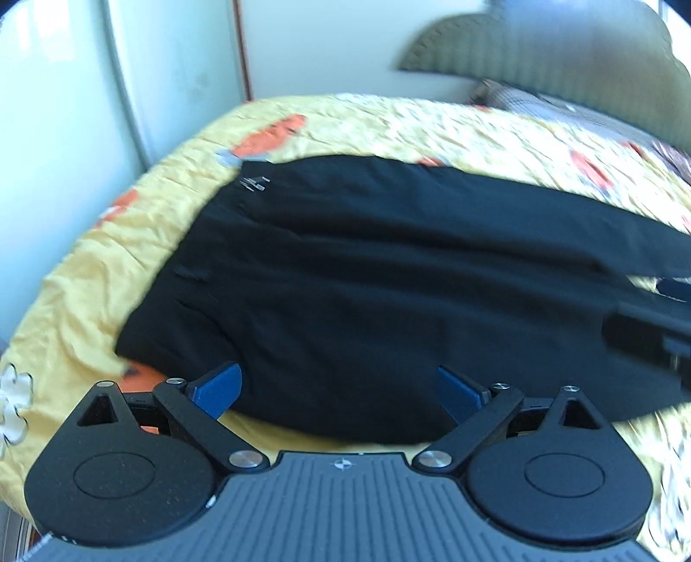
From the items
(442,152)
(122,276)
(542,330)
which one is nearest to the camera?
(542,330)

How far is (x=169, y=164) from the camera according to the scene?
0.44m

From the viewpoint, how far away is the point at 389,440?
164 mm

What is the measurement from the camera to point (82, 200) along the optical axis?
2.040 feet

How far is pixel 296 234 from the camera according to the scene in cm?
29.1

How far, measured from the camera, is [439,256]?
269 millimetres

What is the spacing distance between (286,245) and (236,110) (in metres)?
0.57

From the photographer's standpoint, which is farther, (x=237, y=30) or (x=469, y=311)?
(x=237, y=30)

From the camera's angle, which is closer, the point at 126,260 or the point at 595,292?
the point at 595,292

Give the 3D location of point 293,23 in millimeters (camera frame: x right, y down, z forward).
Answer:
(-216, -1214, 1083)

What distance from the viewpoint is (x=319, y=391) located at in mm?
188

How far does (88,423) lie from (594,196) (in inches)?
22.95

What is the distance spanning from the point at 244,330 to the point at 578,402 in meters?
0.20

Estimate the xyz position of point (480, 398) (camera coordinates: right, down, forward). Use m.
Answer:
(0.046, 0.035, 0.095)

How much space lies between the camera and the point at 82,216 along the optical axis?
0.63 meters

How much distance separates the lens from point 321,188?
1.155 ft

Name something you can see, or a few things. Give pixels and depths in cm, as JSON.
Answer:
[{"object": "yellow bedspread", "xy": [108, 260], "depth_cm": 28.3}, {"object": "green headboard", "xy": [540, 56], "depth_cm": 94.2}]
